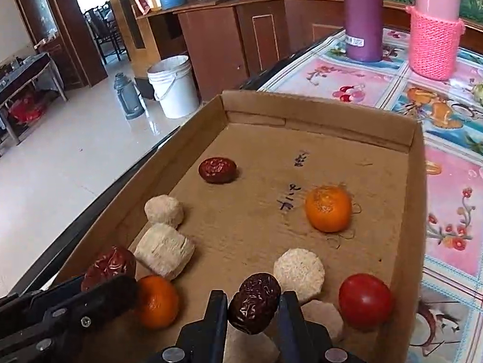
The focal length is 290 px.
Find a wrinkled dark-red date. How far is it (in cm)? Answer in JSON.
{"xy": [254, 308], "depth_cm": 11.3}
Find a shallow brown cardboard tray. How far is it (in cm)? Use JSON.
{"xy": [405, 132], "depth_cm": 22.2}
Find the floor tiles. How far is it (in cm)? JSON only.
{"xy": [32, 199], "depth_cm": 165.0}
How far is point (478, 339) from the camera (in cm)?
13.0
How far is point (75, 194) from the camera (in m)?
1.566
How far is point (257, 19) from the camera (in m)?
1.167
